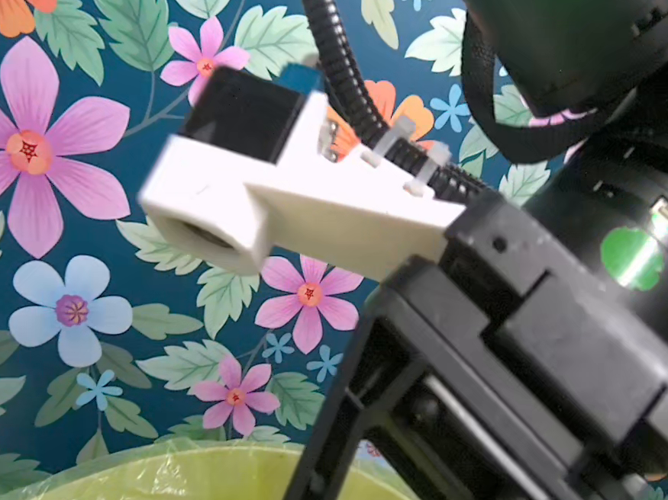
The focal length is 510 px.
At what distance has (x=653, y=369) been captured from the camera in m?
0.085

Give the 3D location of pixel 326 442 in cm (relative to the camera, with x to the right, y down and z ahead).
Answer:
(-0.1, 3.1, 8.8)

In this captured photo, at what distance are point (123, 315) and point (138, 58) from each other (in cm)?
18.4

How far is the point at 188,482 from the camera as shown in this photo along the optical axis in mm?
281

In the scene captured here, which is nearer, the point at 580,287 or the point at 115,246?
the point at 580,287

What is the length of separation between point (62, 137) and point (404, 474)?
379 millimetres

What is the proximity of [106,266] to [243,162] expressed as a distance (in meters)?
0.329

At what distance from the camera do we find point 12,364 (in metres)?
0.422

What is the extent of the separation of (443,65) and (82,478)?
36.1 centimetres

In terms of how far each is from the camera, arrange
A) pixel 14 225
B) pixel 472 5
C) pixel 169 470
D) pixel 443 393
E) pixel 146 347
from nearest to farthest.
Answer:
pixel 443 393 < pixel 472 5 < pixel 169 470 < pixel 14 225 < pixel 146 347

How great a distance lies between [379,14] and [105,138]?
0.730ft

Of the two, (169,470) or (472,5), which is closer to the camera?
(472,5)

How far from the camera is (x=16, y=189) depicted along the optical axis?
39.5cm

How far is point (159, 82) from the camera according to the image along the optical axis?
0.392 metres

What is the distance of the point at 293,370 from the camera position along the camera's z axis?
0.461m

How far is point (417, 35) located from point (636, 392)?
0.373m

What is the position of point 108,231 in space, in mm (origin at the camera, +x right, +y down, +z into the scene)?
(-169, -13, 411)

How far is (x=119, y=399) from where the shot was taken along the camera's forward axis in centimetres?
44.2

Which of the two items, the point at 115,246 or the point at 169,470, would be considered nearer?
the point at 169,470

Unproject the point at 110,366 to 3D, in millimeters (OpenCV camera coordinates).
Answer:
(-178, 89, 435)

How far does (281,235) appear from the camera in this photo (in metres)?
0.135

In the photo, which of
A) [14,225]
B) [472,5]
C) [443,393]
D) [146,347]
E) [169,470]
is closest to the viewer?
[443,393]

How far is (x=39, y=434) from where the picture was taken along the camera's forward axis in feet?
1.437
